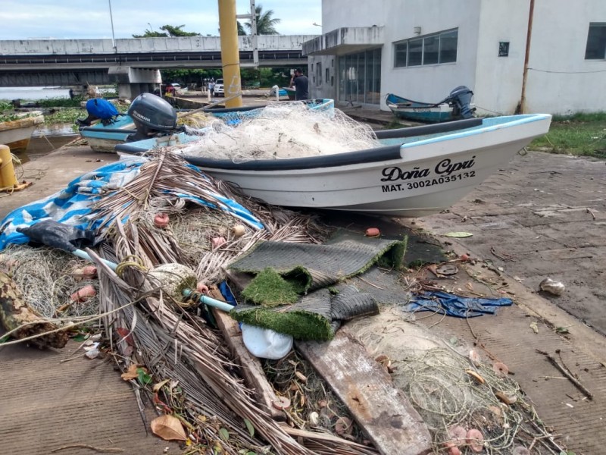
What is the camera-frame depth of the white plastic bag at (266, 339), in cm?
260.0
